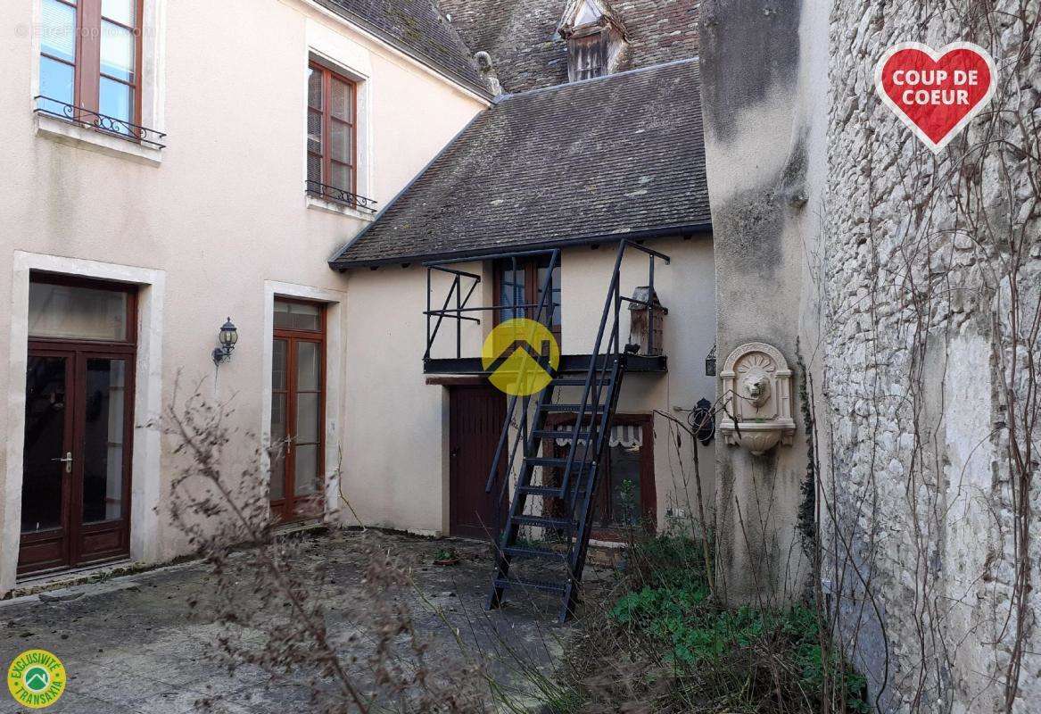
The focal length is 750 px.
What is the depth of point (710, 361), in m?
6.660
